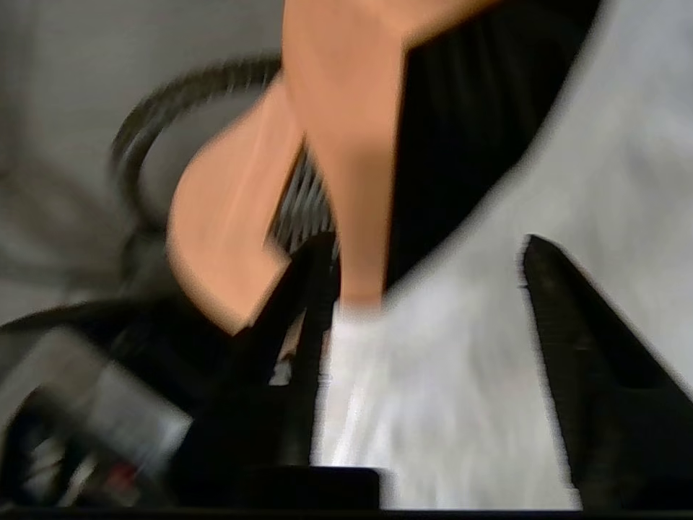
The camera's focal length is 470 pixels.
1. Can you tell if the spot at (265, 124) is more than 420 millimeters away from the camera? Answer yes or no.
no
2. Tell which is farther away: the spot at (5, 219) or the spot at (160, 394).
the spot at (5, 219)
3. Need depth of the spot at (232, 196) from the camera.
188 millimeters
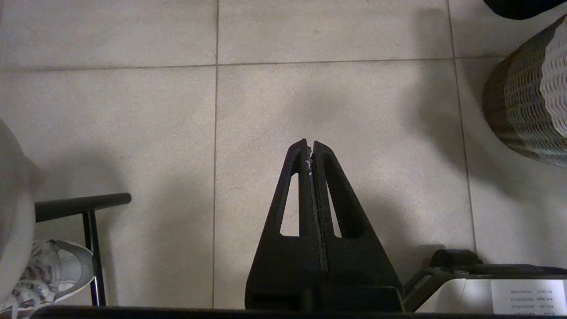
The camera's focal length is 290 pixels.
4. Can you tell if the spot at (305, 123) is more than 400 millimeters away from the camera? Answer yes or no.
yes
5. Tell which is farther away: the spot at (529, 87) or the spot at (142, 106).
the spot at (142, 106)
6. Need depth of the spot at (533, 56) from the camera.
510 millimeters
